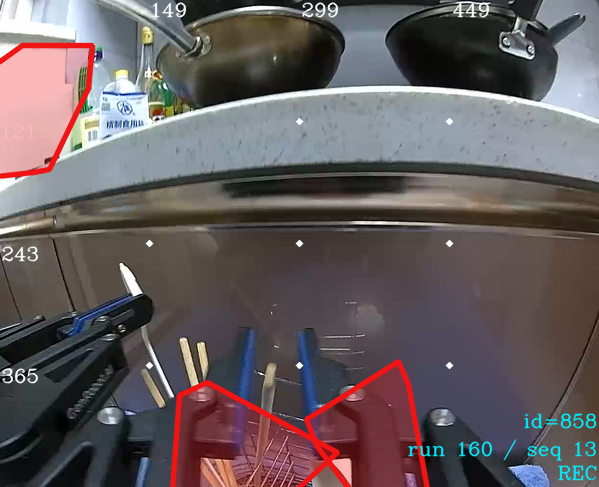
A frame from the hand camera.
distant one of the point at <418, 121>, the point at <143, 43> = The point at <143, 43>
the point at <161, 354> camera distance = 26.3 cm
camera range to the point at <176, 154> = 18.7 cm
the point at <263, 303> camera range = 21.3 cm
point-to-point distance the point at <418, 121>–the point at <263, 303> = 16.0 cm
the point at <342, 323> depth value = 20.4 cm
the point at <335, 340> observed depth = 20.9 cm
